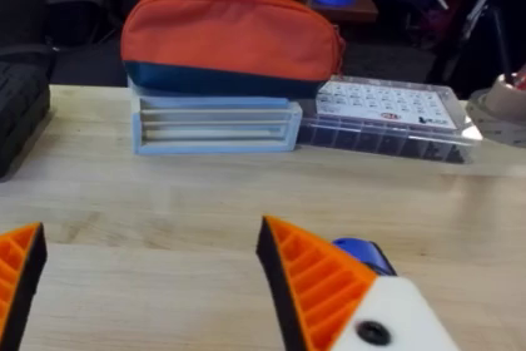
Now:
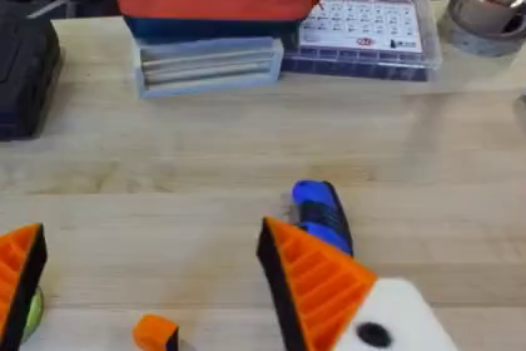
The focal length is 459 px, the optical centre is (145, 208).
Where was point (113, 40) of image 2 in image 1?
[110, 104]
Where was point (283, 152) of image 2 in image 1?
[307, 217]
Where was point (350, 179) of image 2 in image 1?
[396, 252]
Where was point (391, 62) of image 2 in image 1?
[423, 135]
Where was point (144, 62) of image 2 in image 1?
[144, 109]
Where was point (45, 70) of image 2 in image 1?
[29, 114]
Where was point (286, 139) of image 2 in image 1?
[309, 205]
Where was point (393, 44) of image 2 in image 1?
[422, 120]
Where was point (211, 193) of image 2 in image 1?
[217, 254]
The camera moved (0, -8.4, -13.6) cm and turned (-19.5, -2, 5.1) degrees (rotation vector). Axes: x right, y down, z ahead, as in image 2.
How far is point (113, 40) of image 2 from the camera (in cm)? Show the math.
Match in image 1: (110, 104)
Lens distortion: small
Corrected for the turn = (110, 104) rotated by (19.5, 2, -5.1) degrees = (104, -77)
Parallax in y = -77 - 40 = -117 px
Pixels from centre = -77 - 208 = -285 px
Depth = (focal length · move down - pixels from centre · move ahead) / parallax = (459 · (-8.4) - (-285) · (-13.6)) / (-117) = (-3855.6 - 3876) / (-117) = -7731.6 / (-117) = 66.1 cm
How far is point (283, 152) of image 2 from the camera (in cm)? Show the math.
Match in image 1: (307, 217)
Lens distortion: small
Corrected for the turn = (307, 217) rotated by (19.5, 2, -5.1) degrees = (329, 38)
Parallax in y = 38 - 152 = -114 px
Pixels from centre = 38 - 208 = -170 px
Depth = (focal length · move down - pixels from centre · move ahead) / parallax = (459 · (-8.4) - (-170) · (-13.6)) / (-114) = (-3855.6 - 2312) / (-114) = -6167.6 / (-114) = 54.1 cm
